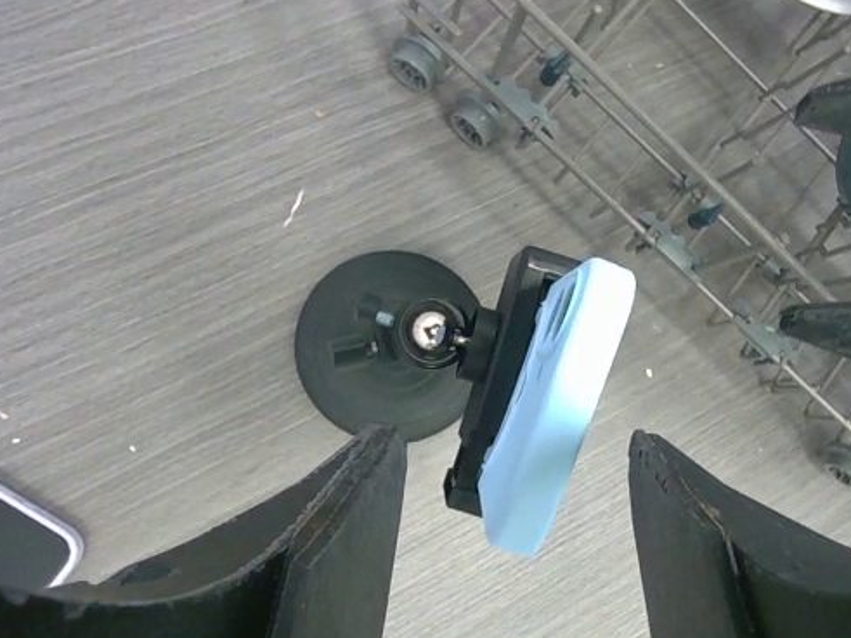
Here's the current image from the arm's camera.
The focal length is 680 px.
<question>remaining gripper advance to the phone? Tell me briefly.</question>
<answer>2.5 inches in the pointing direction.</answer>
<question>What distance is the small black holder @ column 399, row 351 from the robot's fingertips? Tell me briefly.</question>
<answer>Roughly 3.9 inches.</answer>
<question>does the gripper need to shift left to line up with the phone
(Y/N)</question>
<answer>Y</answer>
